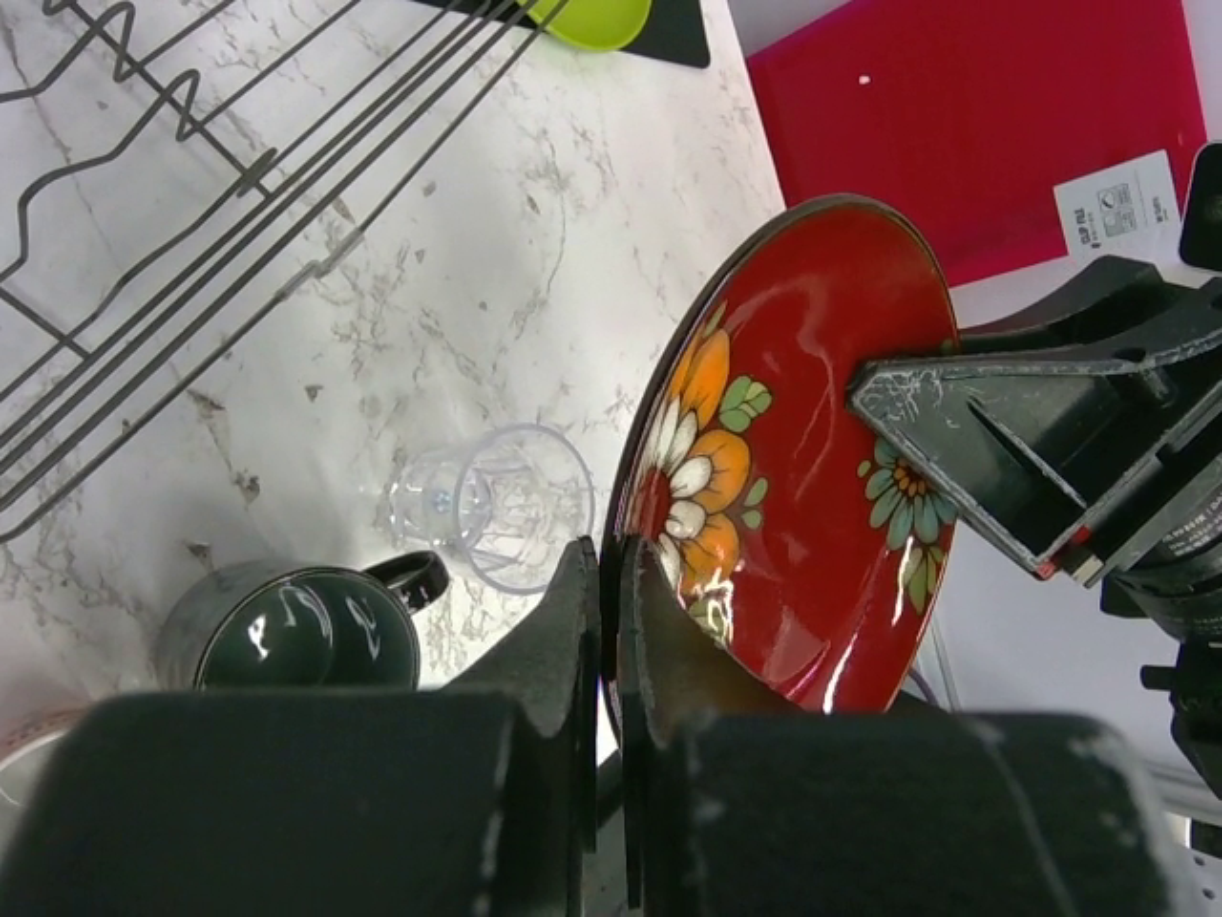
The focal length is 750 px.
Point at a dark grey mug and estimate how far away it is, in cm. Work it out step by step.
Position in the image: (260, 621)
Edges: (166, 621), (409, 619)
Size in the image = sqrt((409 - 166)^2 + (621 - 619)^2) = 243 px
Physical size: about 10.5 cm
Distance = focal length * physical size / size in the image = 750 * 10.5 / 243 = 32.4 cm
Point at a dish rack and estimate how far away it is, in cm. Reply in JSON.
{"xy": [172, 81], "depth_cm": 34.4}
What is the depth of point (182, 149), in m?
0.347
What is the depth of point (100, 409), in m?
0.322
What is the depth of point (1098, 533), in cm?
22.5
